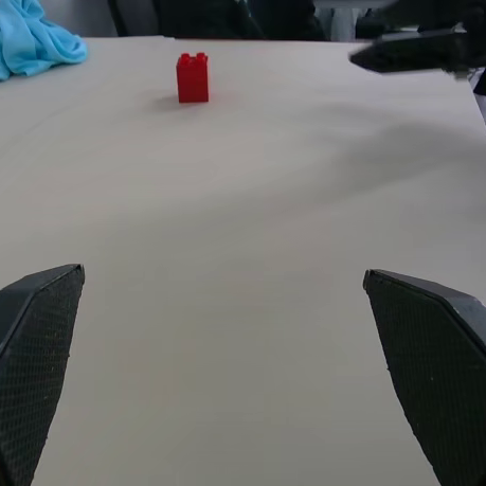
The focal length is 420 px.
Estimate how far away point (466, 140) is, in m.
0.344
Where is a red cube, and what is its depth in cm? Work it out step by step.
Pixel: (192, 68)
Edges: (177, 77), (208, 77)
Span in pixels = 208 - 177 = 31 px
Actual span ≈ 3.3 cm
Depth = focal length * actual span / span in pixels = 420 * 3.3 / 31 = 44.7 cm
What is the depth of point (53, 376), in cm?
8.1
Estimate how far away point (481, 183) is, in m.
0.295
